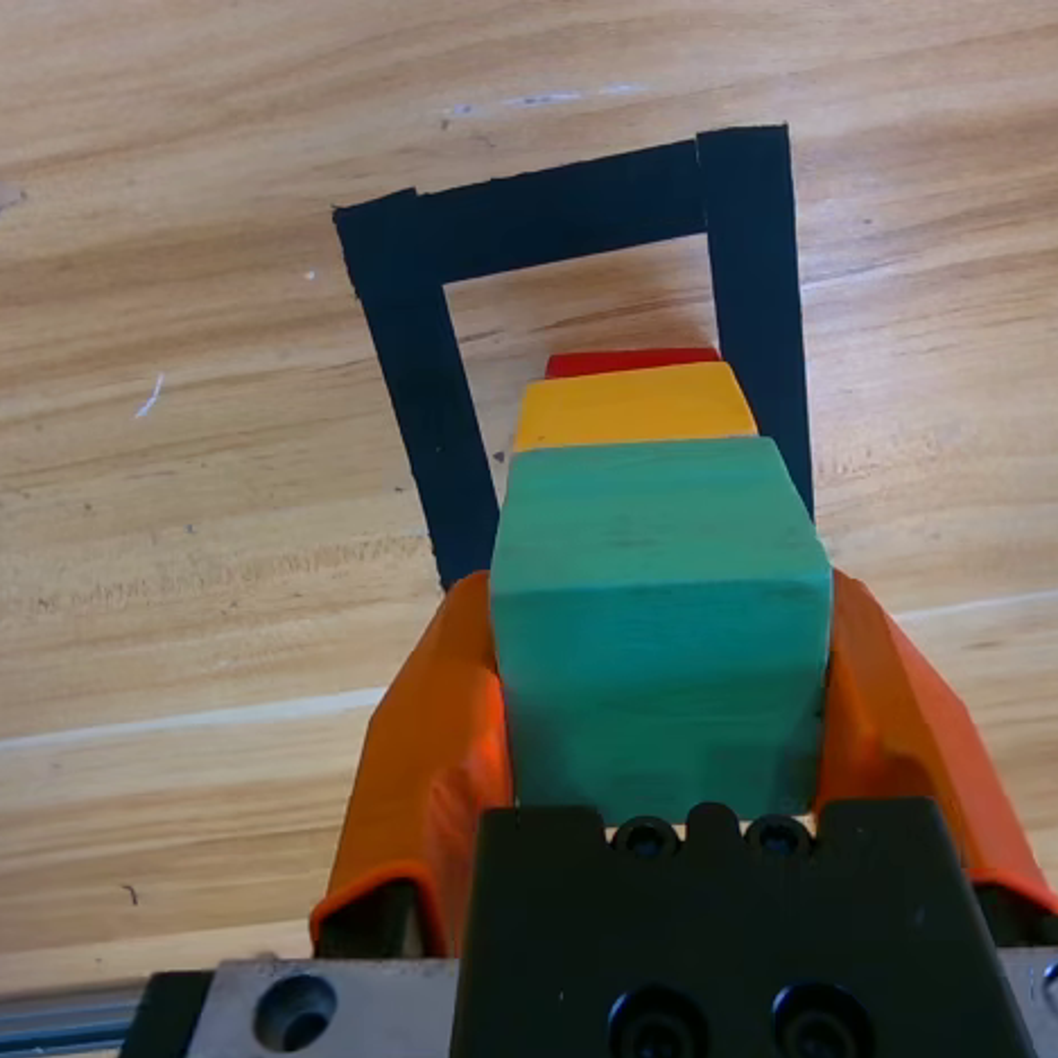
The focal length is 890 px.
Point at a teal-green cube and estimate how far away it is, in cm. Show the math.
Location: (661, 570)
Opposite edges: (495, 639), (829, 623)
Apparent span = sqrt((829 - 495)^2 + (639 - 623)^2) = 334 px
Physical span: about 4.5 cm
Depth = focal length * physical span / apparent span = 890 * 4.5 / 334 = 12.0 cm
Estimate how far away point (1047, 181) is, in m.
0.195
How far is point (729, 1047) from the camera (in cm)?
6.4
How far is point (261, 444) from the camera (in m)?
0.226
